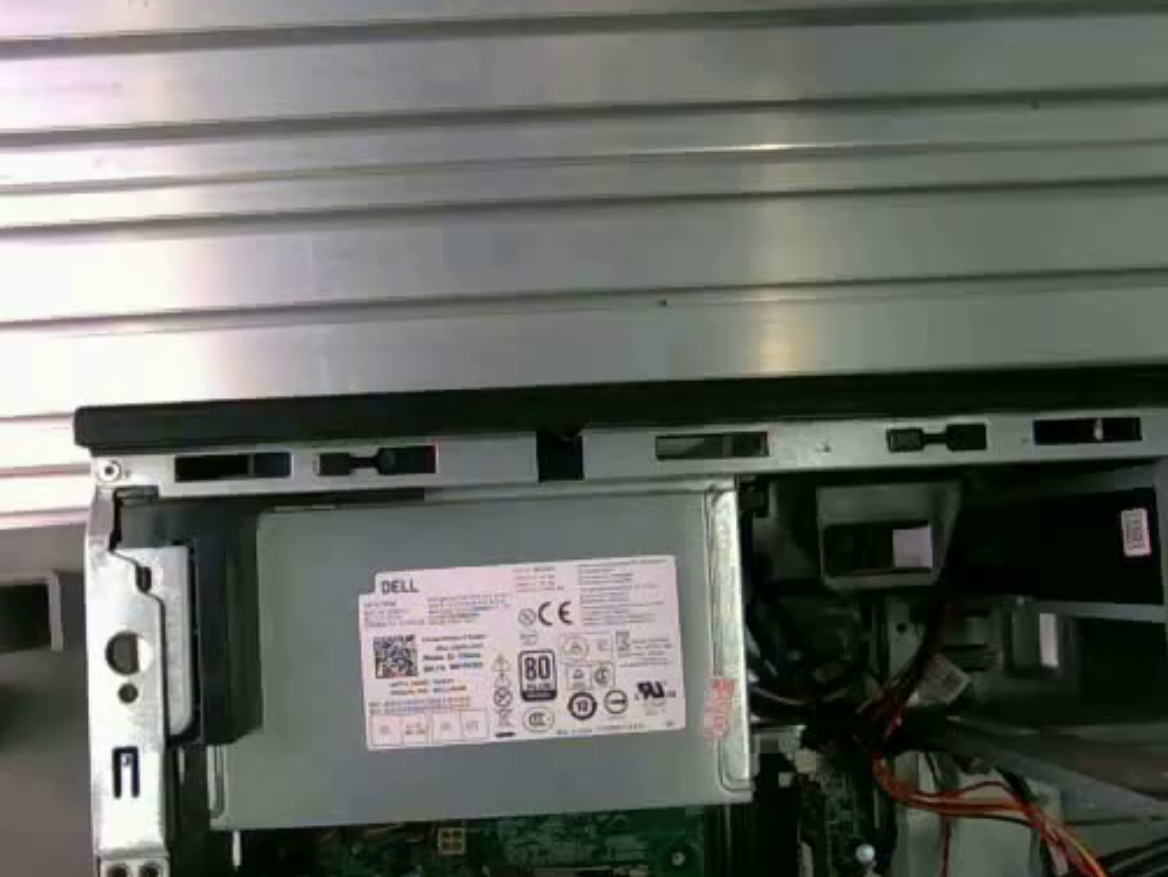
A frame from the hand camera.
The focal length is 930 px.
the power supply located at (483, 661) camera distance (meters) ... 0.223
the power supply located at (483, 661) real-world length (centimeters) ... 11.6
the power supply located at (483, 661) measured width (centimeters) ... 7.6
